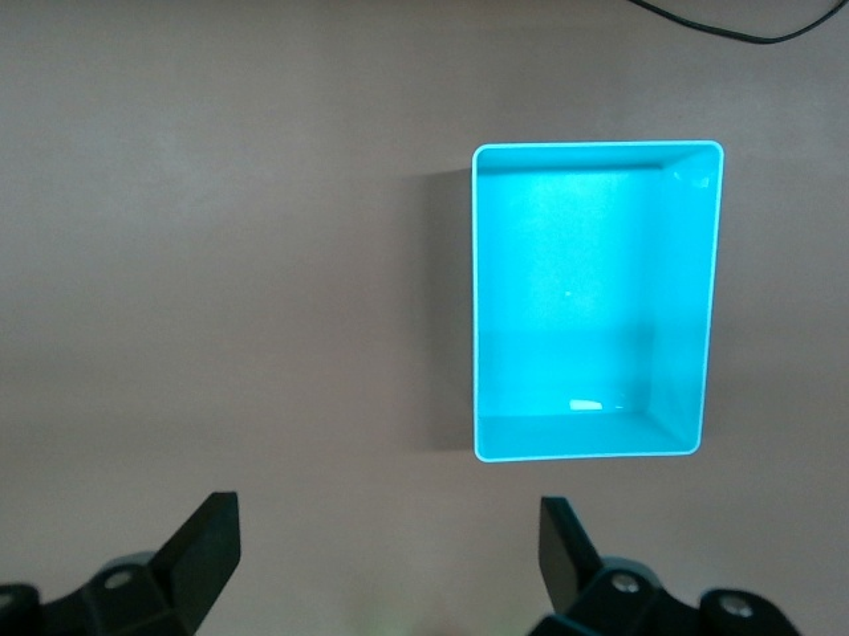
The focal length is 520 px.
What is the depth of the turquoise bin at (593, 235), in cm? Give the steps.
Physical span ~ 24.8 cm
Edges: (474, 301), (712, 299)
Span in pixels = sqrt((712 - 474)**2 + (301 - 299)**2) = 238 px
Depth = focal length * physical span / span in pixels = 520 * 24.8 / 238 = 54.2 cm
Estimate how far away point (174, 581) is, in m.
0.113
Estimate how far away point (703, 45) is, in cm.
56.0
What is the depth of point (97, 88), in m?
0.556
